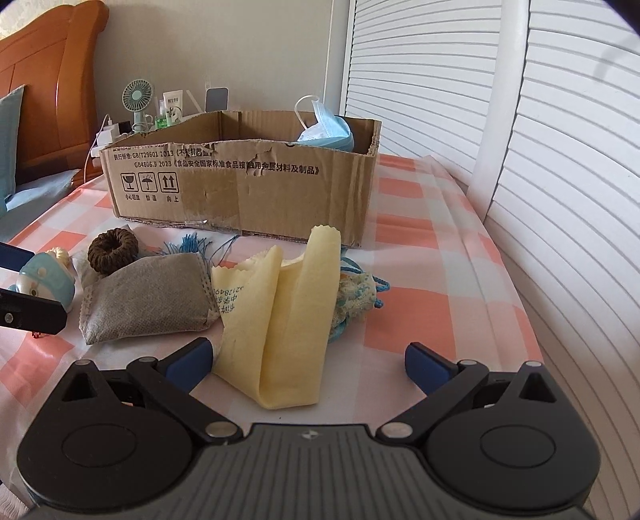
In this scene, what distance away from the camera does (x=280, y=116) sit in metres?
0.397

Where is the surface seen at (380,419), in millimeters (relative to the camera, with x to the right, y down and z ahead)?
(33, 66, 122)

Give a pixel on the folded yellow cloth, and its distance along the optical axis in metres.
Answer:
(280,312), 0.146 metres

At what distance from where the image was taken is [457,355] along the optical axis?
15.1cm

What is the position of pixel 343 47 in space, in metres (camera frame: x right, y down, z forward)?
(0.121, -0.790, 0.812)

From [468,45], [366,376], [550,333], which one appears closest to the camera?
[366,376]

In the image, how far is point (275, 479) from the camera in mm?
43

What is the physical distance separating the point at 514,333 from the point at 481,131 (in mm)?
357

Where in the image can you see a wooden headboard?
(48, 88)

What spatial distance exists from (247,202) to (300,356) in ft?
0.446

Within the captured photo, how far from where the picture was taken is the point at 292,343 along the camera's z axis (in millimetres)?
135

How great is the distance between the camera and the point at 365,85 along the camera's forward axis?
74.3cm

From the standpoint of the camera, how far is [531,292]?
0.285 meters

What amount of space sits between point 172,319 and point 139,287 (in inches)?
1.17

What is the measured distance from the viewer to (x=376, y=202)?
30.5 cm

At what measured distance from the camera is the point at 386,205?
11.87 inches

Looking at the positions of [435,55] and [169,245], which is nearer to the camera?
[169,245]

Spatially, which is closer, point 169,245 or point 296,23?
point 169,245

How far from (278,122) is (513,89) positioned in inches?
13.19
